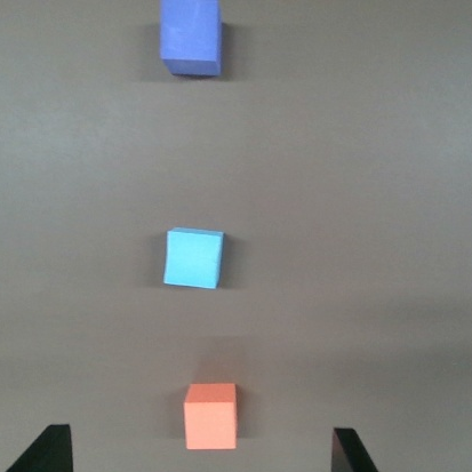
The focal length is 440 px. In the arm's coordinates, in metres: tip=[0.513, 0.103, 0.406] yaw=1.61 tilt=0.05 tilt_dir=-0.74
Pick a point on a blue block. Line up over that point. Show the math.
Blue block: pixel (191, 29)
Where the gripper would land: (236, 273)
Offset right in the image ≈ -0.041 m
Offset up in the image ≈ 0.270 m
Image right, in the arm's axes = (cos(yaw), sin(yaw)) = (cos(1.61), sin(1.61)) = (-0.039, 0.999)
Image up, in the arm's axes = (-sin(yaw), cos(yaw)) = (-0.999, -0.039)
Move = offset right × image right + offset up × image up = -0.041 × (-0.039, 0.999) + 0.270 × (-0.999, -0.039) = (-0.268, -0.051) m
Goal = tip + move = (0.513, 0.103) + (-0.268, -0.051) = (0.245, 0.052) m
Length of the move = √((-0.268)² + (-0.051)²) = 0.273 m
Lined up to begin with (within 0.02 m)? 0.273 ≥ 0.02, so no
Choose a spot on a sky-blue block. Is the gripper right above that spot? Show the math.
Sky-blue block: pixel (193, 248)
Where the gripper would land: (236, 273)
Offset right in the image ≈ -0.047 m
Offset up in the image ≈ 0.038 m
Image right, in the arm's axes = (cos(yaw), sin(yaw)) = (cos(1.61), sin(1.61)) = (-0.039, 0.999)
Image up, in the arm's axes = (-sin(yaw), cos(yaw)) = (-0.999, -0.039)
Move = offset right × image right + offset up × image up = -0.047 × (-0.039, 0.999) + 0.038 × (-0.999, -0.039) = (-0.036, -0.048) m
Goal = tip + move = (0.513, 0.103) + (-0.036, -0.048) = (0.477, 0.055) m
Length of the move = √((-0.036)² + (-0.048)²) = 0.060 m
Lined up (within 0.02 m)? 0.060 ≥ 0.02, so no
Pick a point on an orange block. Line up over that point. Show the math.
Orange block: pixel (212, 422)
Where the gripper would land: (236, 273)
Offset right in the image ≈ -0.032 m
Offset up in the image ≈ -0.177 m
Image right, in the arm's axes = (cos(yaw), sin(yaw)) = (cos(1.61), sin(1.61)) = (-0.039, 0.999)
Image up, in the arm's axes = (-sin(yaw), cos(yaw)) = (-0.999, -0.039)
Move = offset right × image right + offset up × image up = -0.032 × (-0.039, 0.999) + (-0.177) × (-0.999, -0.039) = (0.178, -0.025) m
Goal = tip + move = (0.513, 0.103) + (0.178, -0.025) = (0.691, 0.078) m
Length of the move = √(0.178² + (-0.025)²) = 0.180 m
Lined up to begin with (within 0.02 m)? 0.180 ≥ 0.02, so no
